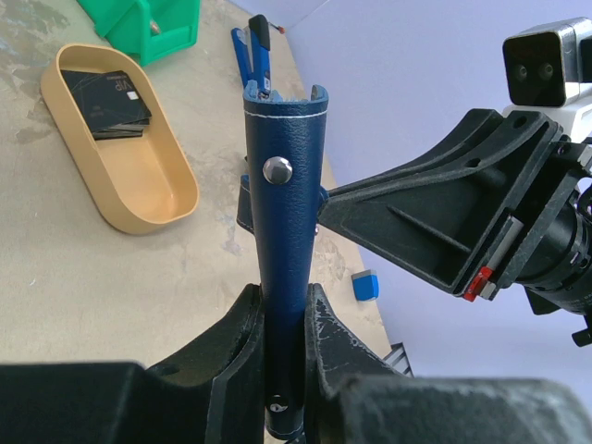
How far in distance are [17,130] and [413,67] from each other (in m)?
0.650

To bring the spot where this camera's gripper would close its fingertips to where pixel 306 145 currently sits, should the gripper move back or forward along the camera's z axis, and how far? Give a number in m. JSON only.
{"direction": "back", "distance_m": 0.057}

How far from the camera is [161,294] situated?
0.411 meters

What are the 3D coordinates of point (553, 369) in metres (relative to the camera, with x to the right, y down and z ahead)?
(0.428, 0.245, 0.637)

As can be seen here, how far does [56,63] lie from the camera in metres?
0.355

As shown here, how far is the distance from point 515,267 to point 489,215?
3.0 cm

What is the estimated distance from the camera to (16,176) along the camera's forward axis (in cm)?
34.0

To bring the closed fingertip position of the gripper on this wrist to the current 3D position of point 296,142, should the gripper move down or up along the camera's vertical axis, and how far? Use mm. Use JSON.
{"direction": "up", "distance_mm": 44}

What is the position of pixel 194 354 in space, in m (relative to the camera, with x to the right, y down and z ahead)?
(-0.020, 0.027, 0.080)

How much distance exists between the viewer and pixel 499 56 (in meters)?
0.665

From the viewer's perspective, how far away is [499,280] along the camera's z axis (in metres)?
0.195

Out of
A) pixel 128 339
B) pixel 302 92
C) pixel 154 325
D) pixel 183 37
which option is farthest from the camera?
pixel 302 92

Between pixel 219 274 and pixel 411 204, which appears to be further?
pixel 219 274

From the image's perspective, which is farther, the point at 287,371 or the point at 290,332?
the point at 290,332

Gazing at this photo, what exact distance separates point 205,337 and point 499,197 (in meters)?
0.163

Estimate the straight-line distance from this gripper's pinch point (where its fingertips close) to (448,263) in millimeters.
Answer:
98

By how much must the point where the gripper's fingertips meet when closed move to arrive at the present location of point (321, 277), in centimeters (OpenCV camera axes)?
(4.5, 6.6, 51.1)

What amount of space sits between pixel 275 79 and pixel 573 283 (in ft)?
2.186

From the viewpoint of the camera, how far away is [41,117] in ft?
1.228

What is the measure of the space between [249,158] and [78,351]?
1.036 ft

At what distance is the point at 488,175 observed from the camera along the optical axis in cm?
19.3

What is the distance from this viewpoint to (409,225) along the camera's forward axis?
7.81 inches

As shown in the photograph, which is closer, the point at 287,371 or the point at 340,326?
the point at 287,371

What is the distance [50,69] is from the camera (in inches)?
14.18

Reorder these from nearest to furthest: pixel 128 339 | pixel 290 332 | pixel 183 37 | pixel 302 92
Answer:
pixel 290 332 < pixel 128 339 < pixel 183 37 < pixel 302 92

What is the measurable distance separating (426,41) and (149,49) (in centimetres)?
51.5

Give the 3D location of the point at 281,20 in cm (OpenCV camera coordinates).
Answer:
(-3.1, -44.2, 87.5)
